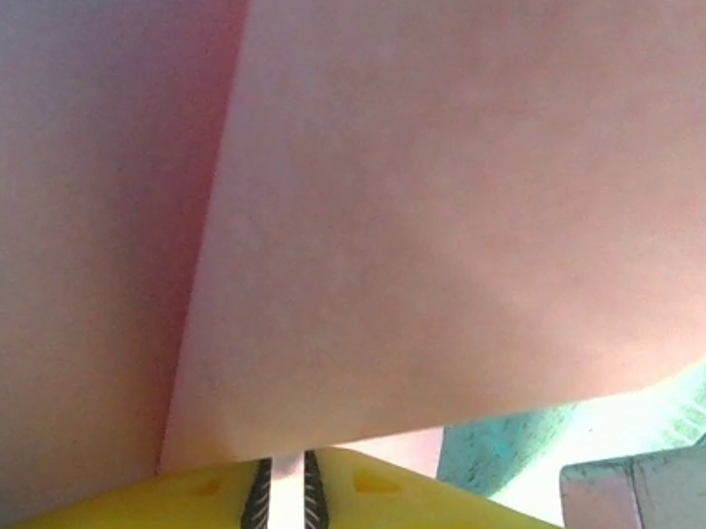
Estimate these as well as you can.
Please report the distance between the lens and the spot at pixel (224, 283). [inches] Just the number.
2.9

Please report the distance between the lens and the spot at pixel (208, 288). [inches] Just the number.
2.8

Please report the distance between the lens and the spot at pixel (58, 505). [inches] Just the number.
2.7

